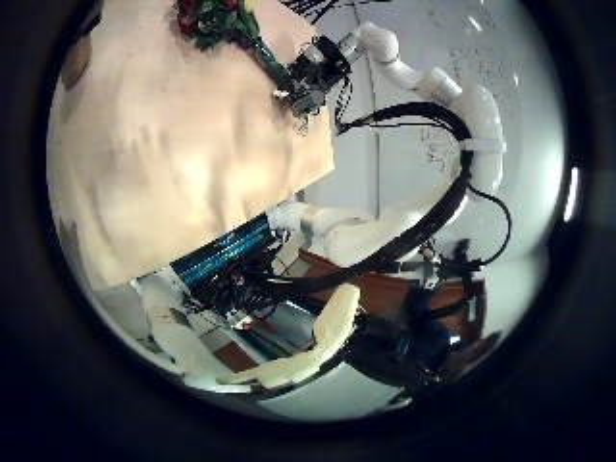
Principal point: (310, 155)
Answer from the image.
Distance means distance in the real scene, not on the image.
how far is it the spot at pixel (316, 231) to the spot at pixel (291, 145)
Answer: around 0.285 meters
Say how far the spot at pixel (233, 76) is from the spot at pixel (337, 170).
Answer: around 1.085 meters
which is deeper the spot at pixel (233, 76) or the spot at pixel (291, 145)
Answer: the spot at pixel (291, 145)
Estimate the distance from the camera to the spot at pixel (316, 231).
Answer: around 0.360 meters
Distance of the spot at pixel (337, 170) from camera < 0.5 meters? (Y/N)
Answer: N
